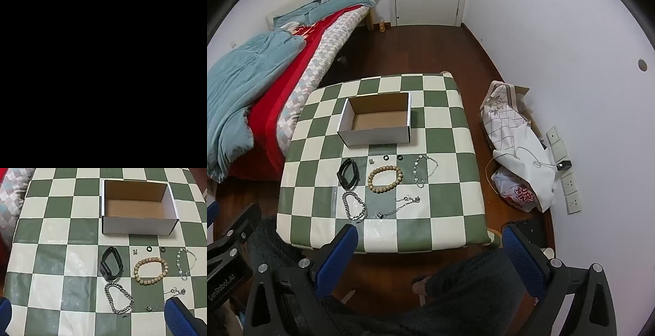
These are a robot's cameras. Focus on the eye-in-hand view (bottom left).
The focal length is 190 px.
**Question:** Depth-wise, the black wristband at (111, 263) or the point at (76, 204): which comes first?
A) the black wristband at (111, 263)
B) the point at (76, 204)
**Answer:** A

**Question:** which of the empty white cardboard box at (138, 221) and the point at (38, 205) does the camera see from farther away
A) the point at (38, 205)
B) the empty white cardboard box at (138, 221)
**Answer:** A

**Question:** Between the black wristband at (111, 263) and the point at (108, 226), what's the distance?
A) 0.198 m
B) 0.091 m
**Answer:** B

